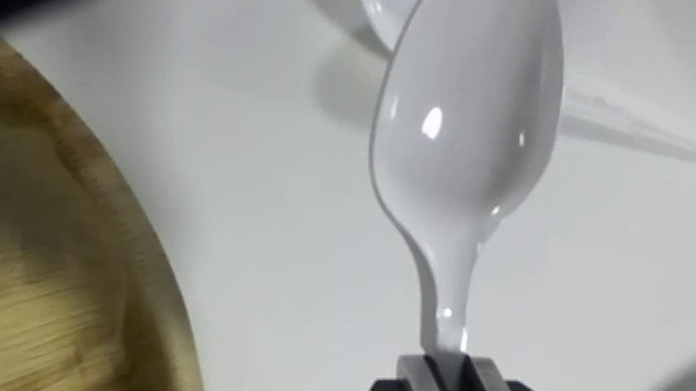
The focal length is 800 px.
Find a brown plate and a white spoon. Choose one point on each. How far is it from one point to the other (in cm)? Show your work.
Brown plate: pixel (162, 362), depth ≈ 19.1 cm
White spoon: pixel (472, 82), depth ≈ 16.4 cm
Gap in the image plane ≈ 9.0 cm
Depth gap = 19.1 − 16.4 = 2.7 cm
Total distance = √(gap in the image plane² + depth gap²) = √(9.0² + 2.7²) = 9.4 cm
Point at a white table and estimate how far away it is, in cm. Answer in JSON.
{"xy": [304, 281], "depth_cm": 23.3}
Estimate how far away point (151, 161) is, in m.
0.216
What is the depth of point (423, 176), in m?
0.164
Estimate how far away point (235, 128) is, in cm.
22.5
